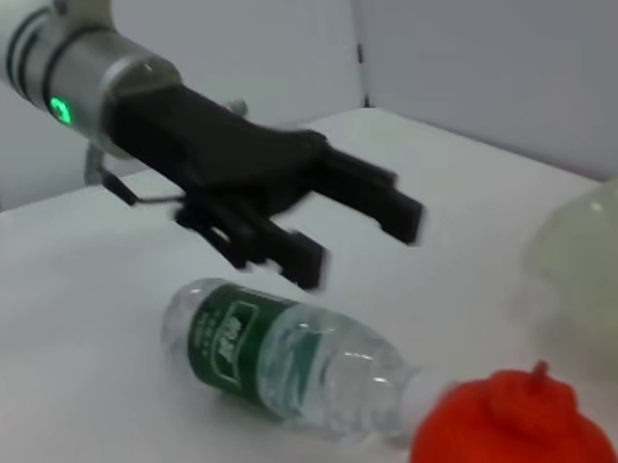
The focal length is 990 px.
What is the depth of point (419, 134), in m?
0.950
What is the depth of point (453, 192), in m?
0.801
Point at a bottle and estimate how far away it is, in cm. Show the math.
Position in the image: (300, 352)
Opposite edges: (274, 419), (307, 305)
Size in the image = √((307 - 274)² + (419 - 305)²) = 119 px
Physical size ≈ 6.1 cm
Depth = focal length × physical size / size in the image = 990 × 6.1 / 119 = 50.7 cm
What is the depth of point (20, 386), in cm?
62.2
